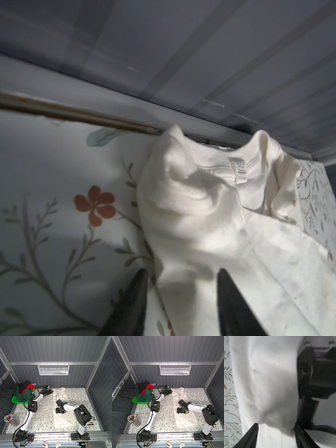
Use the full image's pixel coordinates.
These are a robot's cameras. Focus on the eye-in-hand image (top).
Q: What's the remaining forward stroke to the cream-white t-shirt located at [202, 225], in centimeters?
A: 2.7
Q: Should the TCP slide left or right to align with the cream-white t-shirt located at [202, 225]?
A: right
